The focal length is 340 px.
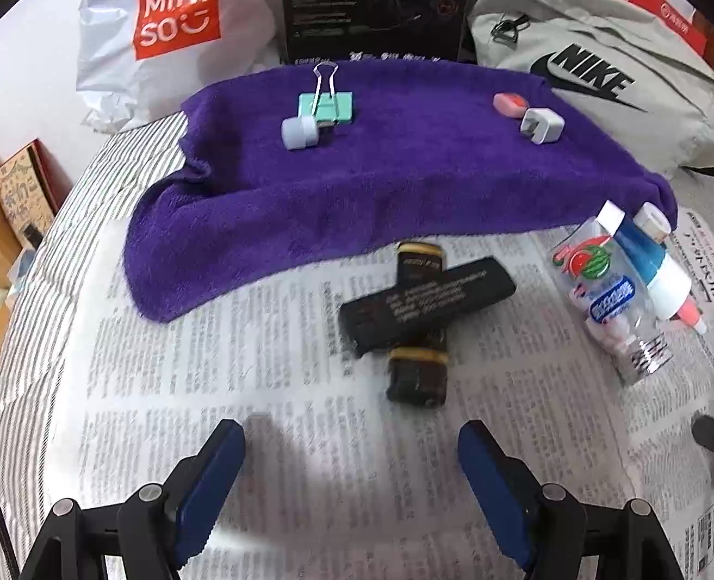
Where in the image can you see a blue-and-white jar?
[655, 269]

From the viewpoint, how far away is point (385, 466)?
0.346 feet

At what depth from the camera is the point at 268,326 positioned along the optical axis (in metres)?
0.14

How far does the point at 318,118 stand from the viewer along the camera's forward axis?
23.6cm

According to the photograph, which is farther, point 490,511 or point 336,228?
point 336,228

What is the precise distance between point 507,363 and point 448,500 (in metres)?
0.06

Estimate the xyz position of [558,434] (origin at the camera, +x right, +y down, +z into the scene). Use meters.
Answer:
(0.084, 0.056, 0.109)

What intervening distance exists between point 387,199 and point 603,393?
0.14 m

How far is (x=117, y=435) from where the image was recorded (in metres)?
0.11

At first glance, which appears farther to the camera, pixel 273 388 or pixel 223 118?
pixel 223 118

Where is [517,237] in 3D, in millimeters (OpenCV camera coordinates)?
(92, -33, 176)

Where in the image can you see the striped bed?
(57, 263)

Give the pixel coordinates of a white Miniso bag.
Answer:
(160, 35)

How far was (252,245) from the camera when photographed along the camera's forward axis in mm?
146

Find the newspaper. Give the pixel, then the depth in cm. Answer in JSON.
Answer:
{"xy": [269, 372], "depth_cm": 12.9}

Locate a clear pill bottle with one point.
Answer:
[607,297]

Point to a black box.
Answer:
(372, 8)

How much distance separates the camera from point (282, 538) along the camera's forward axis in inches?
3.47

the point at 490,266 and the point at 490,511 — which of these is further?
the point at 490,266

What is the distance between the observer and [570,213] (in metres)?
0.17

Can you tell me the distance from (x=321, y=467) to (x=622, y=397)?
0.14 meters

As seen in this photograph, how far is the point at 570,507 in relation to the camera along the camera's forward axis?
2.15 inches

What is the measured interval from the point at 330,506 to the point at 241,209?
4.85 inches
